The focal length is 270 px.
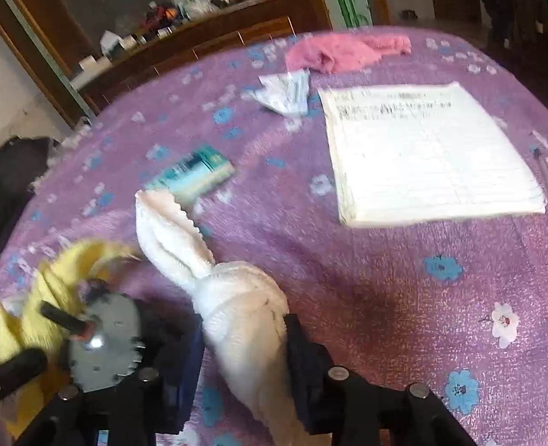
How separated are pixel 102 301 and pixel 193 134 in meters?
0.247

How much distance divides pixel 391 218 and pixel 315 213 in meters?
0.052

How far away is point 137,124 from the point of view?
423 mm

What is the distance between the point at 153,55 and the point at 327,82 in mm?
1038

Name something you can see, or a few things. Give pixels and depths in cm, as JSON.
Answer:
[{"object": "pink cloth", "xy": [338, 51], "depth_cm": 32.6}, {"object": "white towel", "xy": [240, 311], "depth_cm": 10.6}, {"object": "white notepad", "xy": [422, 151], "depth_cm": 19.4}, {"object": "crumpled white wrapper", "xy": [287, 93], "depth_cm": 29.4}, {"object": "teal packet", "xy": [196, 173], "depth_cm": 22.2}]

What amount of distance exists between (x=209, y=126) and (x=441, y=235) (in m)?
0.276

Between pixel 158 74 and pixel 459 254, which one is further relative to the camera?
pixel 158 74

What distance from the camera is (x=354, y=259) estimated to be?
152mm

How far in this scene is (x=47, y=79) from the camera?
1028mm

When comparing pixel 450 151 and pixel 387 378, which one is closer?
pixel 387 378

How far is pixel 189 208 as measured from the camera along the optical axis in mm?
224

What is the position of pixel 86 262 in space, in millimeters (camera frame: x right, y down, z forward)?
(-118, 23, 142)

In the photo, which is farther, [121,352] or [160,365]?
[121,352]

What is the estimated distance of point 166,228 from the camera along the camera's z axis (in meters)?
0.148

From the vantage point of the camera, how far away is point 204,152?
244 mm

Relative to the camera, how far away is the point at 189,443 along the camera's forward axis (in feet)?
0.360

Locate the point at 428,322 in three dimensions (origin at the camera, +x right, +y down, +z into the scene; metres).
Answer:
(0.082, 0.049, 0.120)

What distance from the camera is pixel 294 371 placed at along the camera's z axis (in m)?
0.083
